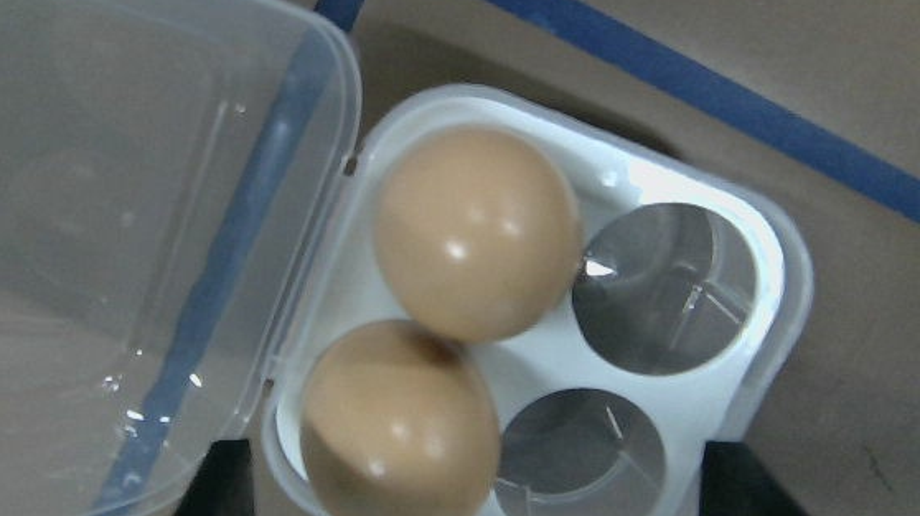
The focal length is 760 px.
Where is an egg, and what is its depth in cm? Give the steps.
Position in the image: (403, 434)
Edges: (306, 380), (487, 495)
Size in pixels = √((487 − 306)² + (495 − 380)²) = 214 px
Real size ≈ 4.4 cm
Distance from the camera = focal length × real size ÷ size in pixels = 760 × 4.4 ÷ 214 = 15.6 cm
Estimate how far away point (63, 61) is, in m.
0.180
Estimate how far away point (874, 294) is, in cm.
20.3
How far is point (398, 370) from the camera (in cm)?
15.3
